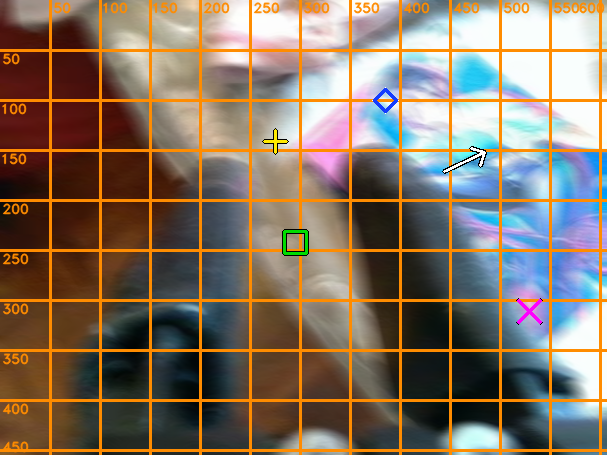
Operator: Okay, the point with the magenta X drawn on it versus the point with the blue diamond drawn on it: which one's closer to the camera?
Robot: point with the magenta X drawn on it
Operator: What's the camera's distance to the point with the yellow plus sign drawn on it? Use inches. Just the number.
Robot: 13.5
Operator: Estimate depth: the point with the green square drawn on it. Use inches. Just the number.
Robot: 13.4
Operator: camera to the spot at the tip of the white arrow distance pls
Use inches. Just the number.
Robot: 12.0
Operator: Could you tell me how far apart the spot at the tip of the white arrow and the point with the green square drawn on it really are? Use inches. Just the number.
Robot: 6.1
